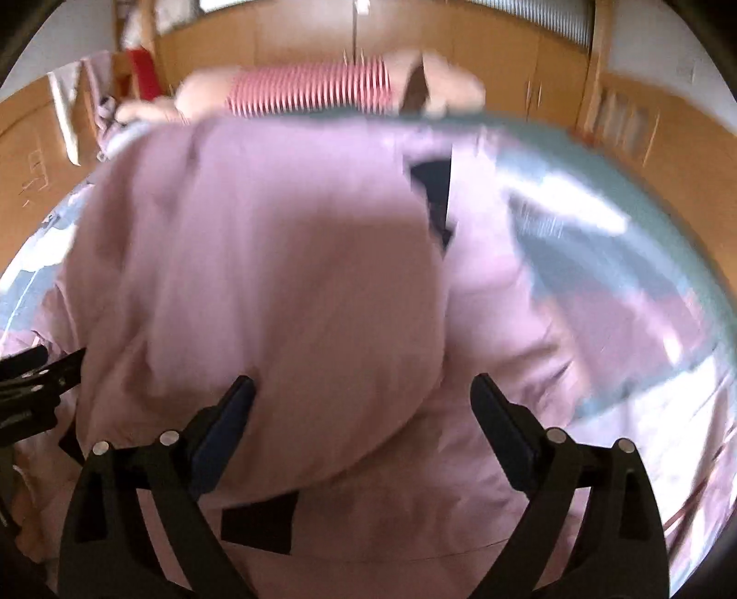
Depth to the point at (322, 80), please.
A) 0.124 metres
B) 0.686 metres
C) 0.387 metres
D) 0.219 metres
B
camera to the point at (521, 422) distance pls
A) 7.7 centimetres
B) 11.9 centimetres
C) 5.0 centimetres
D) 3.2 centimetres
A
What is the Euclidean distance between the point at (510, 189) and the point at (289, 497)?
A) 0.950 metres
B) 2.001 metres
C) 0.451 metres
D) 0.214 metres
C
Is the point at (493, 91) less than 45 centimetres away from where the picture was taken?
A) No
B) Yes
A
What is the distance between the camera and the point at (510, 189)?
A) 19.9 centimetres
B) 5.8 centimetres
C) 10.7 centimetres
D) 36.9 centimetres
D
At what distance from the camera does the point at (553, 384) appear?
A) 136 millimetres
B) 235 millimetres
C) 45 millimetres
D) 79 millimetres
A
